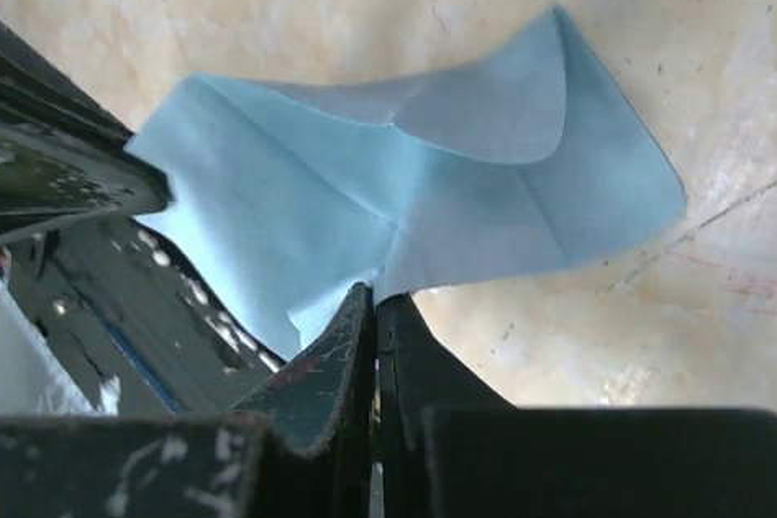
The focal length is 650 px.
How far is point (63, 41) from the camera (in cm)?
37.0
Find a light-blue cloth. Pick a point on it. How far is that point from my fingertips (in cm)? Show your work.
Where the fingertips would meet: pixel (382, 294), depth ≈ 14.9 cm
Light-blue cloth: pixel (264, 225), depth ≈ 16.2 cm
Forward = object depth - fingertip depth = 16.2 - 14.9 = 1.3 cm
Right of the fingertips ≈ -3.0 cm
Down from the fingertips ≈ -1.6 cm
Total distance = sqrt(forward^2 + right^2 + down^2) = sqrt(1.3^2 + (-3.0)^2 + (-1.6)^2) = 3.6 cm
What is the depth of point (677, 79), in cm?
16.4
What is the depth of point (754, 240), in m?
0.156
